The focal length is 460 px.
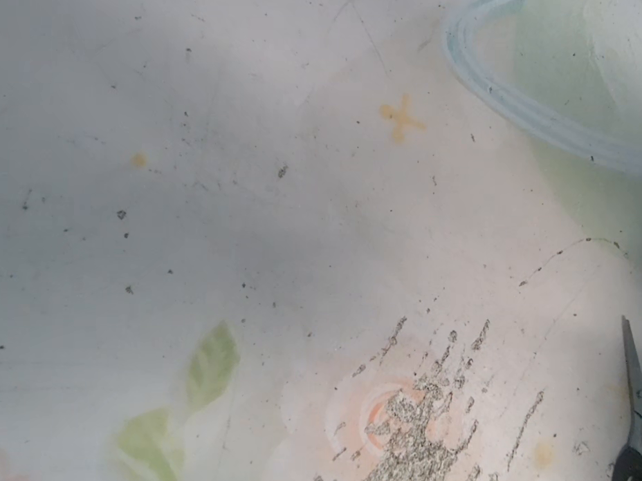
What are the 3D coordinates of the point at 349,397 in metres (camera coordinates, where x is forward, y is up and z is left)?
(0.197, -0.063, -0.013)

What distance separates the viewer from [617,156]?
24.7 centimetres

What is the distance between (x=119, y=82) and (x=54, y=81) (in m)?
0.020

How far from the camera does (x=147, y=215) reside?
0.197 metres

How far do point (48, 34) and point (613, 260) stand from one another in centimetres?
27.2

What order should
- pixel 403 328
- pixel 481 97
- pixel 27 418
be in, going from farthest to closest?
pixel 481 97 → pixel 403 328 → pixel 27 418

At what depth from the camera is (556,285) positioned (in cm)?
22.4

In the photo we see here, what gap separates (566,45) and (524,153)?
2.89 inches

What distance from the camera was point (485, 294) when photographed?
8.50 inches

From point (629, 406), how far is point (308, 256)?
191 mm

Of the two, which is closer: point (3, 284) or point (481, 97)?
point (3, 284)

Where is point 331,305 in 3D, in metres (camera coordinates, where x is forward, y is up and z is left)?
(0.202, -0.027, -0.006)

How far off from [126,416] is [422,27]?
20.4cm

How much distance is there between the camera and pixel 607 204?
24.0 centimetres

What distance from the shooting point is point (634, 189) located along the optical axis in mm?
246

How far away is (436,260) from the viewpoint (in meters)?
0.214

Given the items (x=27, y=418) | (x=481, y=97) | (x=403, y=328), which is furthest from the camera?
(x=481, y=97)

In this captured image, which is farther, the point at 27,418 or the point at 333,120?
the point at 333,120

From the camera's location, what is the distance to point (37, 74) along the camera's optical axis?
200 mm

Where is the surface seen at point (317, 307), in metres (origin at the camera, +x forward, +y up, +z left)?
(0.201, -0.027, 0.000)

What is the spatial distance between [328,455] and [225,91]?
0.480 ft

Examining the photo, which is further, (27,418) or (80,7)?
(80,7)

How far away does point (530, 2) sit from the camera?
25.2 centimetres
